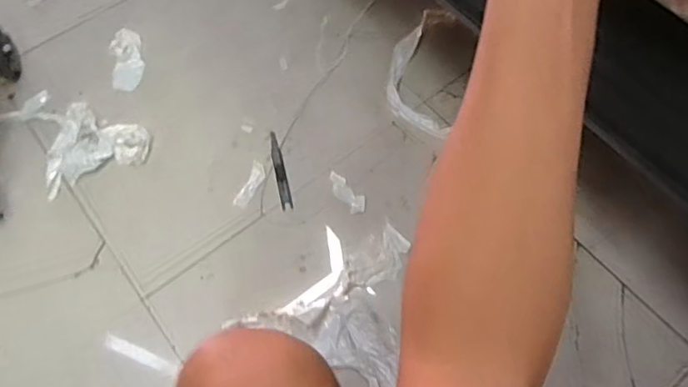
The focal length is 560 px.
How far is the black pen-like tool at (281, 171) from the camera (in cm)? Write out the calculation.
Edge pixels: (271, 131), (288, 207)
True size across the line of sight ≈ 13.6 cm
Size in pixels = √((288 − 271)² + (207 − 131)²) = 78 px
Distance = focal length × true size ÷ size in pixels = 560 × 13.6 ÷ 78 = 97.6 cm
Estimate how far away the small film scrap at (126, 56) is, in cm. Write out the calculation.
Edge pixels: (124, 27), (130, 91)
True size across the line of sight ≈ 12.6 cm
Size in pixels = √((130 − 124)² + (91 − 27)²) = 64 px
Distance = focal length × true size ÷ size in pixels = 560 × 12.6 ÷ 64 = 110.2 cm
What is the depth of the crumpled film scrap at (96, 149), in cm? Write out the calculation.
Edge pixels: (47, 151), (149, 151)
True size across the line of sight ≈ 18.5 cm
Size in pixels = 149 − 47 = 102 px
Distance = focal length × true size ÷ size in pixels = 560 × 18.5 ÷ 102 = 101.6 cm
